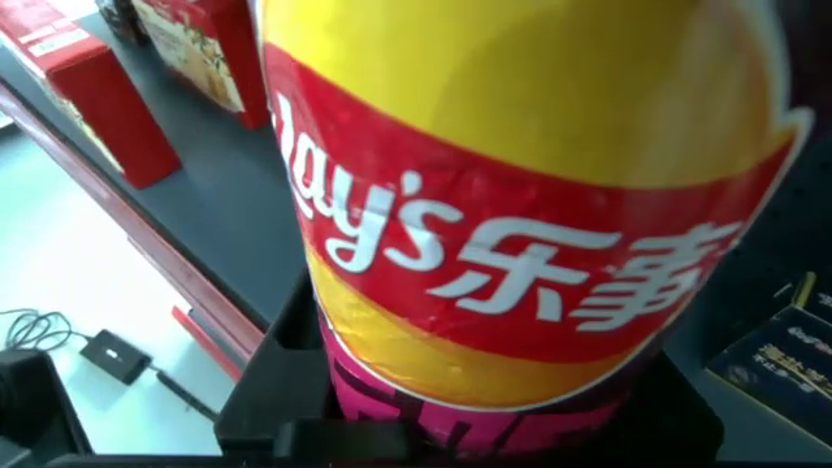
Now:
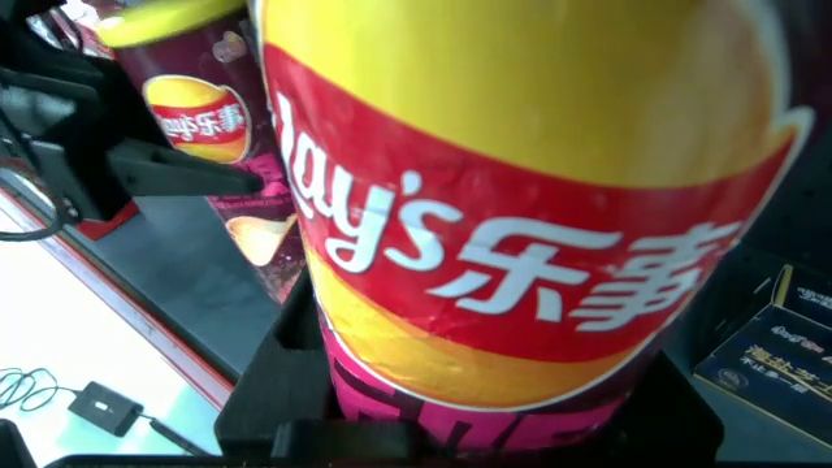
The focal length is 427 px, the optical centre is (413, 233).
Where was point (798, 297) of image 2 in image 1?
[818, 301]
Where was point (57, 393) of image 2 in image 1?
[70, 337]
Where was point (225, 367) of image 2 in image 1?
[258, 319]
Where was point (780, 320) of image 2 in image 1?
[798, 321]
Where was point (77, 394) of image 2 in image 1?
[89, 340]
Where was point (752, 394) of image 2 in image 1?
[759, 391]
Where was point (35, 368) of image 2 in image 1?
[51, 311]
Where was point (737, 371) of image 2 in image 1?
[748, 368]
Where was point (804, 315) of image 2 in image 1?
[822, 318]
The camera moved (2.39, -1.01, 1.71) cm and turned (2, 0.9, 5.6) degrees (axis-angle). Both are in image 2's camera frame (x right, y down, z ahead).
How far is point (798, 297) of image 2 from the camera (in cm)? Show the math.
Match in image 1: (818, 301)
Lens distortion: small
Corrected for the turn = (818, 301) rotated by (-2, -0.9, -5.6) degrees = (813, 276)
Shift in y = 276 - 297 = -21 px
Pixels from centre = 276 - 233 = 43 px
Depth = (focal length · move down - pixels from centre · move ahead) / shift = (427 · (-1.01) - 43 · 1.71) / (-21) = (-431.27 - 73.53) / (-21) = -504.8 / (-21) = 24.0 cm
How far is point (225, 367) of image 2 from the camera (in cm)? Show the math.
Match in image 1: (258, 319)
Lens distortion: small
Corrected for the turn = (258, 319) rotated by (-2, -0.9, -5.6) degrees = (259, 350)
Shift in x = 259 - 225 = 34 px
Pixels from centre = 259 - 413 = -154 px
Depth = (focal length · move right - pixels from centre · move ahead) / shift = (427 · 2.39 - (-154) · 1.71) / 34 = (1020.53 - (-263.34)) / 34 = 1283.87 / 34 = 37.8 cm
